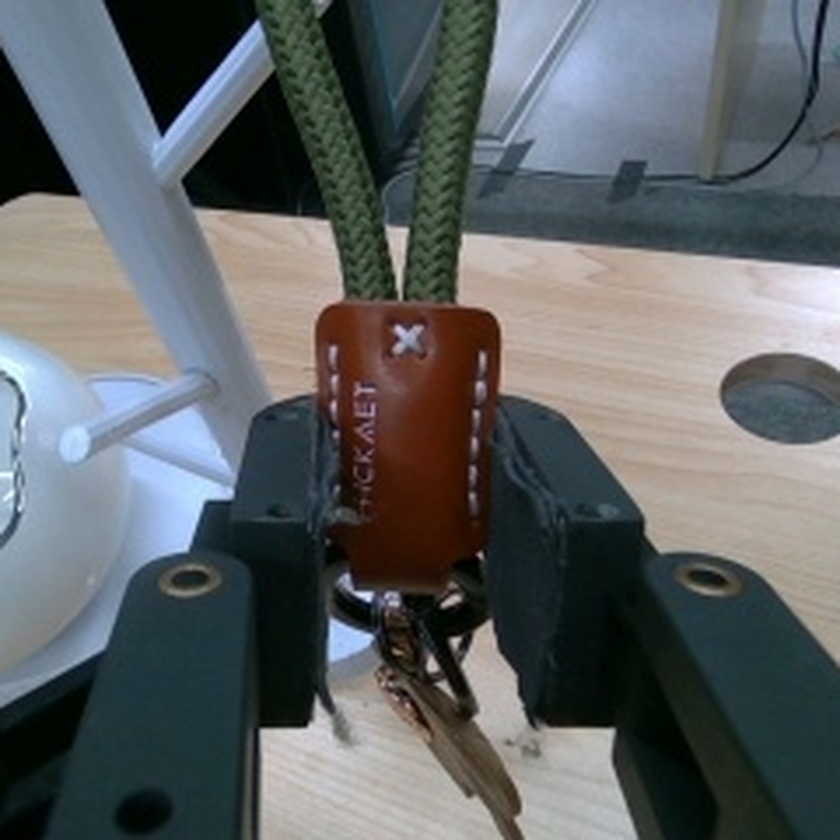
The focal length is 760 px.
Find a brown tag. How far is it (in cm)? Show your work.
Pixel: (407, 355)
Edge pixels: (407, 302), (407, 589)
Apparent size = 589 - 302 = 287 px
Physical size ~ 3.4 cm
Depth = focal length * physical size / apparent size = 760 * 3.4 / 287 = 9.0 cm
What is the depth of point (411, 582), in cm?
9.1
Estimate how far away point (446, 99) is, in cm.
9.1
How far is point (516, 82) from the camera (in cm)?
180.0
